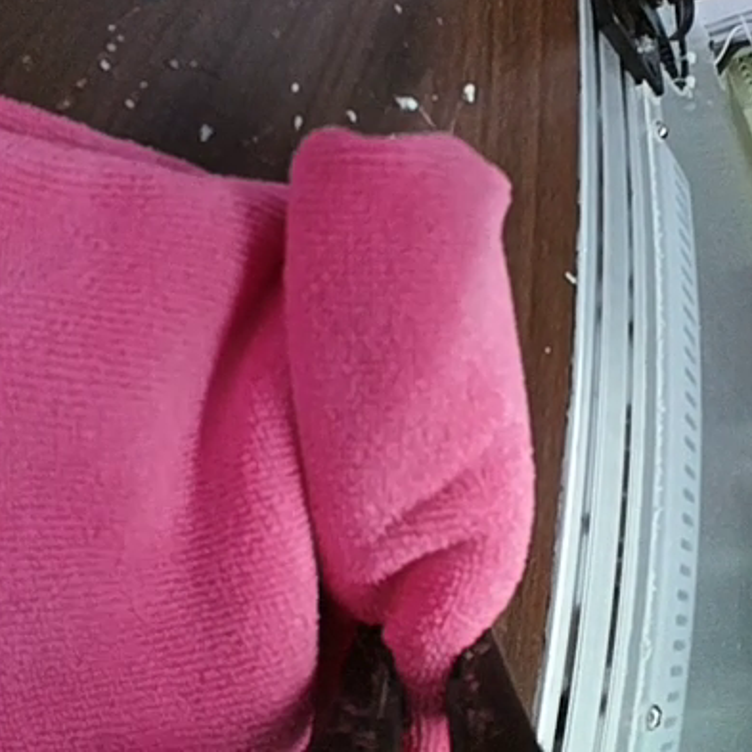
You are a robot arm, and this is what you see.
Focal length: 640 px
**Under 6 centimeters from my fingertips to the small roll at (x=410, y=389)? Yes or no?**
yes

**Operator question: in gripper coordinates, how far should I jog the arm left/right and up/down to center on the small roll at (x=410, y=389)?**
left 0.2 centimeters; up 4.4 centimeters

